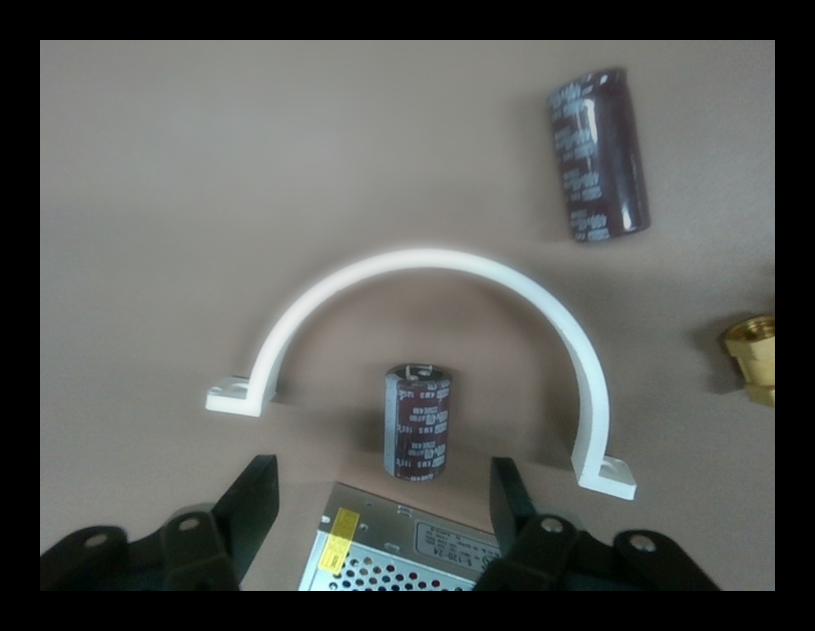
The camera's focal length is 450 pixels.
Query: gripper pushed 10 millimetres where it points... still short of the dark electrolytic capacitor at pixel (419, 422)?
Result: yes
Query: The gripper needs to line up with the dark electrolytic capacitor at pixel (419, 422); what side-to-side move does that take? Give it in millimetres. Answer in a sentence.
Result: For the fingers to line up with the dark electrolytic capacitor at pixel (419, 422), the hand should shift 14 millimetres right.
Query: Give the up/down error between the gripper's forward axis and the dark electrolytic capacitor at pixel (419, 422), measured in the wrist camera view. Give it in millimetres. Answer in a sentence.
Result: In the eye-in-hand camera, the up/down gap between the gripper's aim and the dark electrolytic capacitor at pixel (419, 422) is 15 millimetres up.
